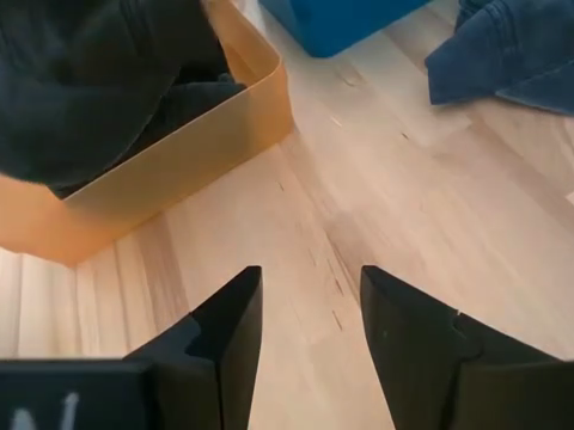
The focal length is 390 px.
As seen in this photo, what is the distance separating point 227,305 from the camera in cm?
7.9

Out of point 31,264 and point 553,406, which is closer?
point 553,406

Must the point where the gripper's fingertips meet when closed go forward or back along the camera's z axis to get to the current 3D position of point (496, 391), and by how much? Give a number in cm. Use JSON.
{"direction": "back", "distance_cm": 5.9}

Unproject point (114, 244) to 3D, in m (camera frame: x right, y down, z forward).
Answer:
(-0.145, 0.025, 0.321)

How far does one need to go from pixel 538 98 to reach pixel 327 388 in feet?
0.792

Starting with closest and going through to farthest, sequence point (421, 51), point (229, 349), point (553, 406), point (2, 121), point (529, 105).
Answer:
point (553, 406) → point (229, 349) → point (2, 121) → point (529, 105) → point (421, 51)

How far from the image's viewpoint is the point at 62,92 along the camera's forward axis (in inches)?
9.72

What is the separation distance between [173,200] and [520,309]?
9.92 inches

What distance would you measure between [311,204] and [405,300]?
0.685ft

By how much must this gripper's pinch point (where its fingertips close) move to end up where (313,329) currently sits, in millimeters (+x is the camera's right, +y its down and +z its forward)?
(9, 51, 132)

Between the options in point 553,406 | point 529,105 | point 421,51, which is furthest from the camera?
point 421,51

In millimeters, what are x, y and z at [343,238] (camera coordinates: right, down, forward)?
(39, 16, 267)

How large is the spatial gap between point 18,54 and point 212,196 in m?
0.158

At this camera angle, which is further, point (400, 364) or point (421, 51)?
point (421, 51)

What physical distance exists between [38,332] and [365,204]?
0.271 m

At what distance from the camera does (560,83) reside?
0.263 m

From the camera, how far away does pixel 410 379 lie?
0.248 feet

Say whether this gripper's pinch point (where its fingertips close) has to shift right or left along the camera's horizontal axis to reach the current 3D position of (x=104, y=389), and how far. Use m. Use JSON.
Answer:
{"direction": "left", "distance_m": 0.024}

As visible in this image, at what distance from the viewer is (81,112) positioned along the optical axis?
0.254 metres

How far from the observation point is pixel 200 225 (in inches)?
12.07

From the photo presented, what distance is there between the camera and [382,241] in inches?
10.18

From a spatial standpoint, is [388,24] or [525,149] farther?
[388,24]

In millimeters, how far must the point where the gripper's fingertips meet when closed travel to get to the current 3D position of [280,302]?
152

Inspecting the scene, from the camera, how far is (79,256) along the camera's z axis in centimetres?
31.6

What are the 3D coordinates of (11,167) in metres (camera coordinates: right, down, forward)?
(-0.197, -0.034, 0.270)

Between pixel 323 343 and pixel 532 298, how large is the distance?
12.1cm

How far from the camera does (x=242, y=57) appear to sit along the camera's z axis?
0.360 meters
